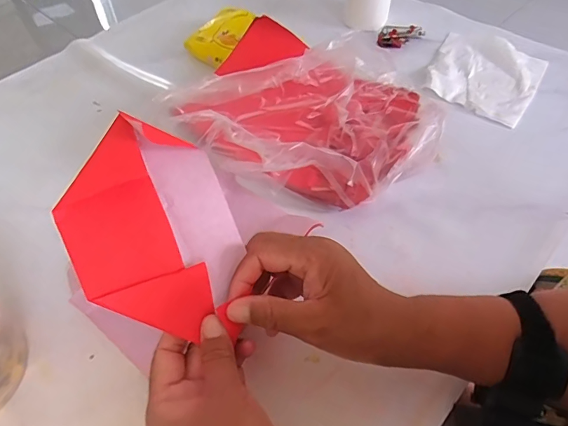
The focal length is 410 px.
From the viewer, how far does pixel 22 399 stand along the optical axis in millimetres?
325

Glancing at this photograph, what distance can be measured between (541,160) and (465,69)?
0.523 feet

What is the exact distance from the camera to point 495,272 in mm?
384

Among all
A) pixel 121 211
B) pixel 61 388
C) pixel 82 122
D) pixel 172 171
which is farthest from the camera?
pixel 82 122

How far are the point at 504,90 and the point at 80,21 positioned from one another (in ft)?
6.118

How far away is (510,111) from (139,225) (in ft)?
1.433

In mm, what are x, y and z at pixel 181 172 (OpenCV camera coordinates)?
(-73, -28, 290)

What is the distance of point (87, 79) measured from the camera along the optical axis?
57.2cm

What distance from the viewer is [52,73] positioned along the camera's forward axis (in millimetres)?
566

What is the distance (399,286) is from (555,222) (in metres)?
0.169

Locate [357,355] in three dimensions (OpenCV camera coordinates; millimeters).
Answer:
(47, 91, 262)

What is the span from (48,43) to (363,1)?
1629 millimetres

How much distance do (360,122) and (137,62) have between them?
35.6cm

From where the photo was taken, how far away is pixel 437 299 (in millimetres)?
288

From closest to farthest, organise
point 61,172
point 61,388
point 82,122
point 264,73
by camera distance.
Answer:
point 61,388, point 264,73, point 61,172, point 82,122

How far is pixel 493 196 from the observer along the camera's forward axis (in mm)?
423

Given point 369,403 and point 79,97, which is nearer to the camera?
point 369,403

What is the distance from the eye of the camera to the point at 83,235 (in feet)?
0.817

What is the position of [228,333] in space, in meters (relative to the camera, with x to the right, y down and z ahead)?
(-0.036, 0.079, 0.269)

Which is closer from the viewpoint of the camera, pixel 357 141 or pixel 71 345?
pixel 71 345

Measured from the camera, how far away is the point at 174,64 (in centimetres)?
59.0

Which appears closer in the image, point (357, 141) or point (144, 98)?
point (357, 141)

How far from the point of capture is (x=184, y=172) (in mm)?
290
